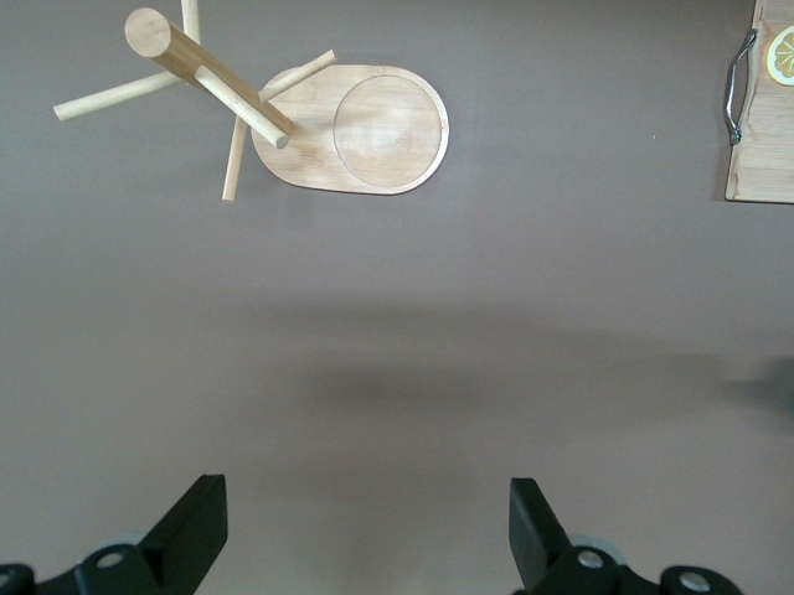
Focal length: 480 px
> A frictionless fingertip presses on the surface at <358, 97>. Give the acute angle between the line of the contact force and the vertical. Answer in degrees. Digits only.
2
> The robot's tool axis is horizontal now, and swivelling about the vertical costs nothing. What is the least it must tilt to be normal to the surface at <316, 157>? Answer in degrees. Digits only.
88
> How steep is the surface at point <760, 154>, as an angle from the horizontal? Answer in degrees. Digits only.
1
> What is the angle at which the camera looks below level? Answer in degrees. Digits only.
80
